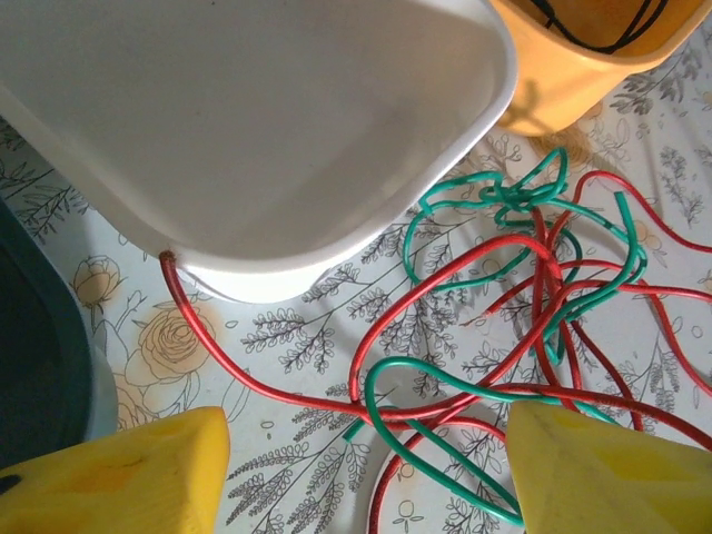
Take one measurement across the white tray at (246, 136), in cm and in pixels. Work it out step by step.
Real span: about 12.3 cm
Opposite edges: (39, 150), (466, 150)
Span in the image = 466 - 39 = 427 px
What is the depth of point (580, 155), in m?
0.24
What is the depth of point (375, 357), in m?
0.17
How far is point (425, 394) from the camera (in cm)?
17.4
